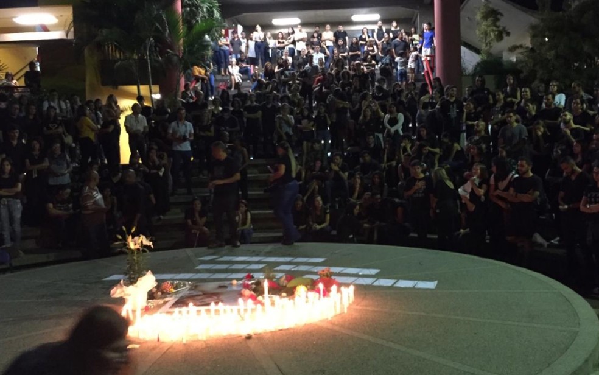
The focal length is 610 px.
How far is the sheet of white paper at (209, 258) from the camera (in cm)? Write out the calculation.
Opposite edges: (198, 259), (219, 256)
Actual span ≈ 34.5 cm
Span in the image = sqrt((219 - 198)^2 + (259 - 256)^2) = 21 px
Distance from the camera = focal length * actual span / span in the image = 610 * 34.5 / 21 = 1002.1 cm
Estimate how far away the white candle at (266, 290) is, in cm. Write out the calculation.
Opposite edges: (265, 279), (266, 305)
Actual span ≈ 27.7 cm
Span in the image = sqrt((266 - 265)^2 + (305 - 279)^2) = 26 px
Distance from the camera = focal length * actual span / span in the image = 610 * 27.7 / 26 = 649.9 cm
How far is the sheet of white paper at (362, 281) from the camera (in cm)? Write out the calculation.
Opposite edges: (351, 283), (376, 278)
Actual span ≈ 33.2 cm
Span in the image = sqrt((376 - 351)^2 + (283 - 278)^2) = 25 px
Distance from the camera = focal length * actual span / span in the image = 610 * 33.2 / 25 = 810.1 cm
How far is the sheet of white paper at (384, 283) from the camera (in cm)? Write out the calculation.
Opposite edges: (373, 282), (395, 282)
Actual span ≈ 28.0 cm
Span in the image = 395 - 373 = 22 px
Distance from the camera = focal length * actual span / span in the image = 610 * 28.0 / 22 = 776.4 cm
